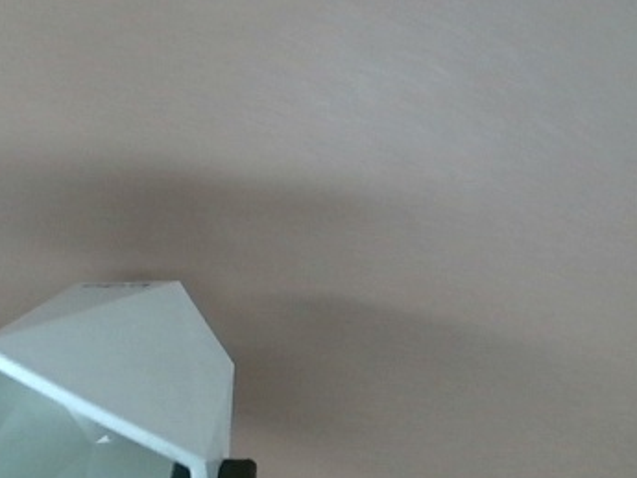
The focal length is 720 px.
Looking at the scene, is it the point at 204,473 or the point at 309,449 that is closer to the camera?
the point at 204,473

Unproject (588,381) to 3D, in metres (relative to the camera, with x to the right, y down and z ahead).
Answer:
(0.104, 0.055, 0.286)

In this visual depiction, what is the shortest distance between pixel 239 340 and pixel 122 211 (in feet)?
0.227

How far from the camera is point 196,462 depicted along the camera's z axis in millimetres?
136

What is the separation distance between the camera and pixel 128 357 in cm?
16.2

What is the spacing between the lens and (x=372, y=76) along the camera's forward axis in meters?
0.271

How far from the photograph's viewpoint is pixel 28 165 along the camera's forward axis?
0.275 metres

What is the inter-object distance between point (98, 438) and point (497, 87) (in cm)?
18.8

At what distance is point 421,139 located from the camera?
0.274m

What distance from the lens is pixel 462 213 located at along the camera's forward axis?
0.911 ft

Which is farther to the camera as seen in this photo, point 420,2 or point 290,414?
point 290,414

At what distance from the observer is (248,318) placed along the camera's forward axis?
0.929ft

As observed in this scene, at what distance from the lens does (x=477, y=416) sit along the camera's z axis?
28.8 cm

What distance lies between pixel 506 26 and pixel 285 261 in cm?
12.0

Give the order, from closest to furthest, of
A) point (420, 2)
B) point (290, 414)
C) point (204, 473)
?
point (204, 473) → point (420, 2) → point (290, 414)

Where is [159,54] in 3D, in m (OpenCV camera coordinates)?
(-0.061, -0.071, 0.270)

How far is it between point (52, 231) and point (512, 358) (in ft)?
0.618

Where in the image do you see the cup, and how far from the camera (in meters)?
[108,386], 0.143 meters
